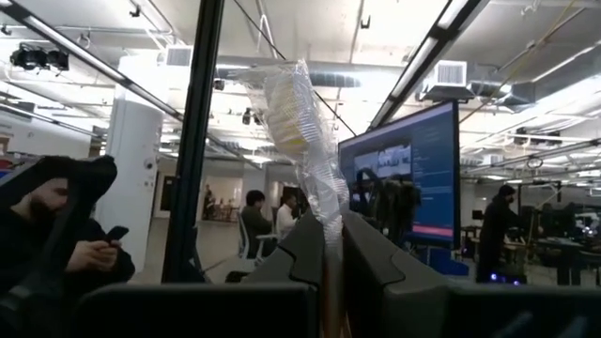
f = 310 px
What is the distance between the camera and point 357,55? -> 3.389 metres
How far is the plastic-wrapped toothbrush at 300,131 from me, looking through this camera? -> 0.096 metres
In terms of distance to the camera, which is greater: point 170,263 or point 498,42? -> point 498,42
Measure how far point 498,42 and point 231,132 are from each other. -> 3.741 metres
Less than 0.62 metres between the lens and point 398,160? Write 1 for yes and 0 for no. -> 0
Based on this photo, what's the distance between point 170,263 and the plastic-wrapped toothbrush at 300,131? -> 0.499 metres
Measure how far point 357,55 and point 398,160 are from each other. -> 2.659 metres
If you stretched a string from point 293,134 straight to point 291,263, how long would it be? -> 0.044 metres
